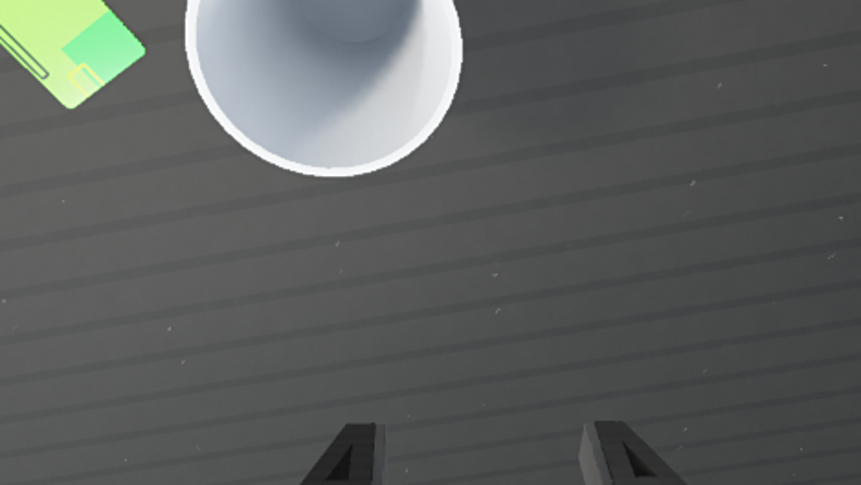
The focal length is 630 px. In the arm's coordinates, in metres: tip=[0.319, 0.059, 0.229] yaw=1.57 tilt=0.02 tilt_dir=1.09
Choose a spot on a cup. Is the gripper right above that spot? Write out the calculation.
Cup: pixel (324, 41)
Going straight down, the gripper lands at: (431, 38)
Offset right in the picture: about -0.051 m
Offset up in the picture: about 0.003 m
Picture right, in the arm's axes = (cos(yaw), sin(yaw)) = (cos(1.57), sin(1.57)) = (0.001, 1.000)
Picture up, in the arm's axes = (-sin(yaw), cos(yaw)) = (-1.000, 0.001)
Move = offset right * picture right + offset up * picture up = -0.051 * (0.001, 1.000) + 0.003 * (-1.000, 0.001) = (-0.003, -0.051) m
New position = tip + move = (0.319, 0.059) + (-0.003, -0.051) = (0.316, 0.008) m
Length of the move = sqrt((-0.003)^2 + (-0.051)^2) = 0.051 m
Lined up (within 0.02 m)? 0.051 >= 0.02, so no
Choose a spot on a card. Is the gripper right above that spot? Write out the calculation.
Card: pixel (39, 4)
Going straight down, the gripper lands at: (431, 38)
Offset right in the picture: about -0.183 m
Offset up in the picture: about 0.018 m
Picture right, in the arm's axes = (cos(yaw), sin(yaw)) = (cos(1.57), sin(1.57)) = (0.001, 1.000)
Picture up, in the arm's axes = (-sin(yaw), cos(yaw)) = (-1.000, 0.001)
Move = offset right * picture right + offset up * picture up = -0.183 * (0.001, 1.000) + 0.018 * (-1.000, 0.001) = (-0.018, -0.183) m
New position = tip + move = (0.319, 0.059) + (-0.018, -0.183) = (0.301, -0.124) m
Length of the move = sqrt((-0.018)^2 + (-0.183)^2) = 0.184 m
Lined up (within 0.02 m)? 0.184 >= 0.02, so no
